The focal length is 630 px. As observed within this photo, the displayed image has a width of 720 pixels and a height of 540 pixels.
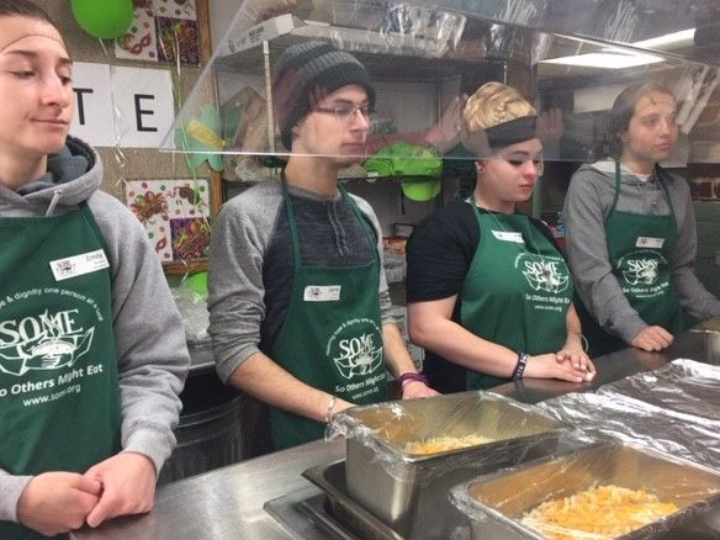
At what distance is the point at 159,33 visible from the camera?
2376mm

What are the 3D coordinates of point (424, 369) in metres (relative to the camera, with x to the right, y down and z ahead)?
(0.18, 0.27, 1.70)

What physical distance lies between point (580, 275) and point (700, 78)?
26.9 inches

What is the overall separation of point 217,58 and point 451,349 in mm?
922

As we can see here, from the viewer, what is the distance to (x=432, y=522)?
740 mm

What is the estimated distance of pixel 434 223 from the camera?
1578mm

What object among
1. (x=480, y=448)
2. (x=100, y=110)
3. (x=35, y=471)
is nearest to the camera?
(x=480, y=448)

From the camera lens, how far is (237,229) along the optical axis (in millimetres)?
1274

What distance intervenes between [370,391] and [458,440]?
0.47 meters

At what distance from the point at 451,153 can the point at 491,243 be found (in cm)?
56

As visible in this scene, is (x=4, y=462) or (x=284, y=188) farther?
(x=284, y=188)

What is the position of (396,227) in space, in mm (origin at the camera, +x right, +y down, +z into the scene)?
(182, -213, 3150)

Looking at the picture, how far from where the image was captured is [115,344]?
1.05 m

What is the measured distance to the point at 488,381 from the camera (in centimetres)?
150

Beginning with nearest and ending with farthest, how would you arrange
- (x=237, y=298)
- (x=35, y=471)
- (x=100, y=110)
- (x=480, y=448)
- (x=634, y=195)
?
(x=480, y=448)
(x=35, y=471)
(x=237, y=298)
(x=634, y=195)
(x=100, y=110)

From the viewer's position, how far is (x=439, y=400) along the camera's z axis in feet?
3.23

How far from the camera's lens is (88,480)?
817 mm

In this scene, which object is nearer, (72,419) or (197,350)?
(72,419)

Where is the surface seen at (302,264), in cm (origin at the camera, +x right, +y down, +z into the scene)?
(-12, -1, 131)

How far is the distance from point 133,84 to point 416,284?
4.78 ft

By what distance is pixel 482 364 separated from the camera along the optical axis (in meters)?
1.45

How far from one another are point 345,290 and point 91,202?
542mm
